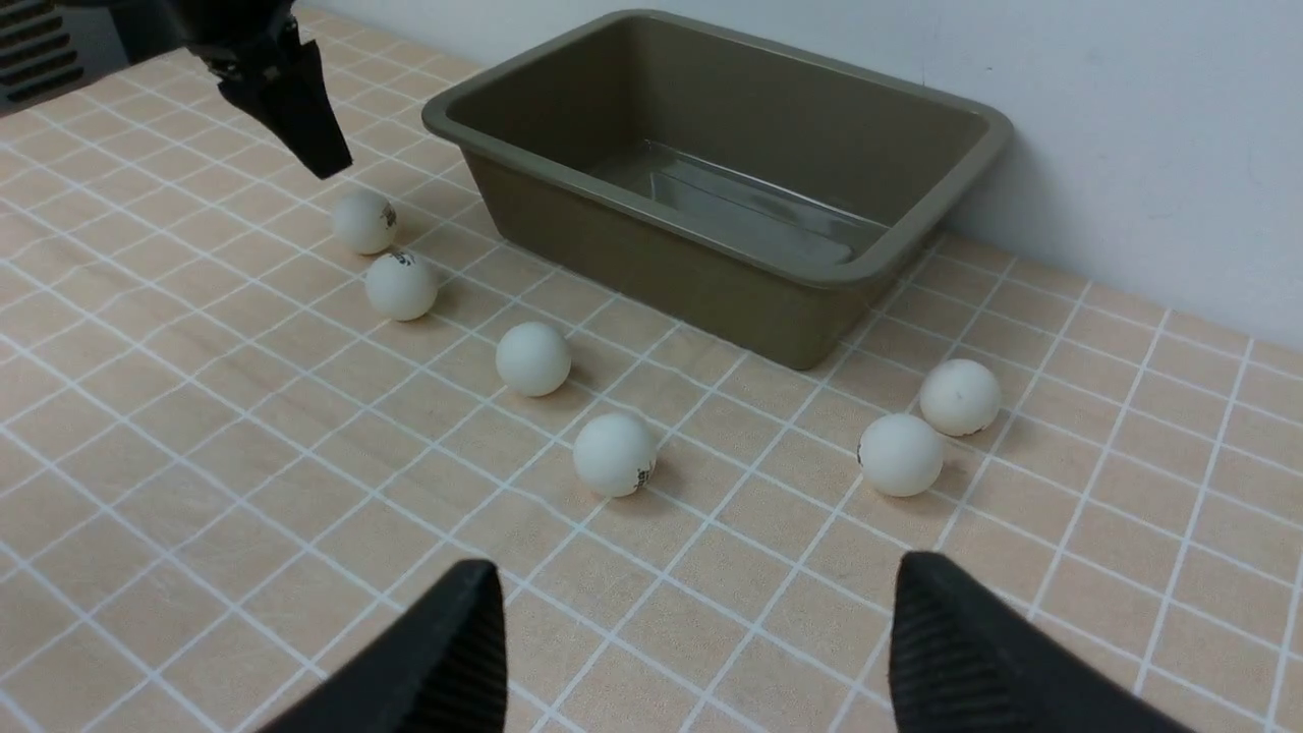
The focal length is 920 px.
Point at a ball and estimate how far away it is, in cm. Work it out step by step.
Pixel: (902, 446)
Edges: (857, 455), (943, 455)
Apparent size = 943 - 857 = 86 px
Real size ≈ 3.9 cm
Distance = focal length × real size / apparent size = 920 × 3.9 / 86 = 41.7 cm
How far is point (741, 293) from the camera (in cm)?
49.1
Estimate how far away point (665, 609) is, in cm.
40.3
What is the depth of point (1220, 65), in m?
0.486
